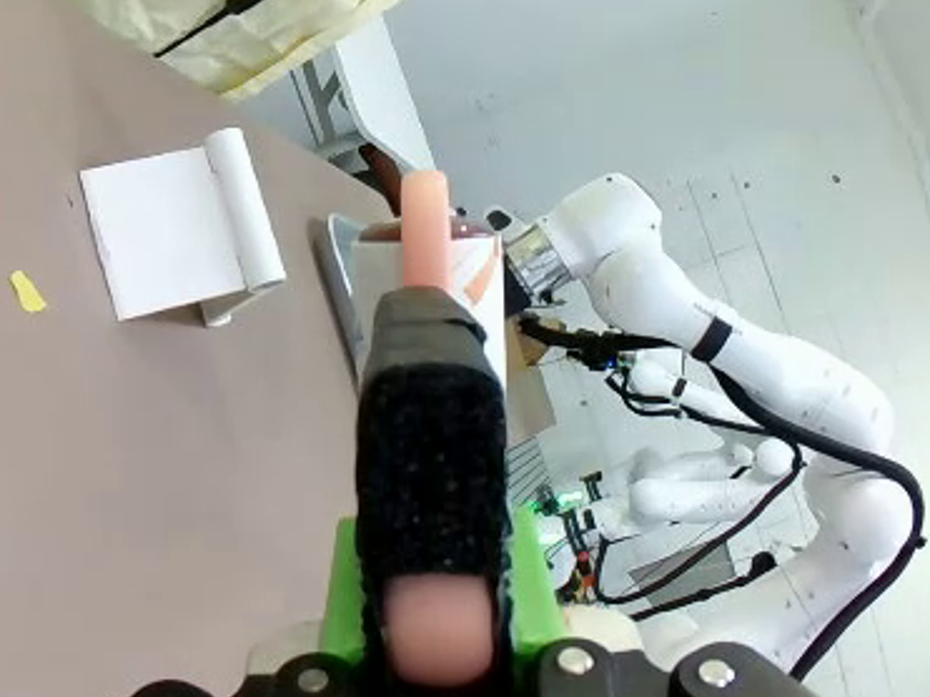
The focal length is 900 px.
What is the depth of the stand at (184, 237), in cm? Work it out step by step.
Real size ≈ 11.3 cm
Opposite edges: (99, 262), (267, 213)
Size in the image = √((267 - 99)² + (262 - 213)²) = 175 px
Distance = focal length × real size / size in the image = 900 × 11.3 / 175 = 58.1 cm
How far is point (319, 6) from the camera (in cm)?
79.8
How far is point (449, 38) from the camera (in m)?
3.790
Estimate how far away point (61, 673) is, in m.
0.383
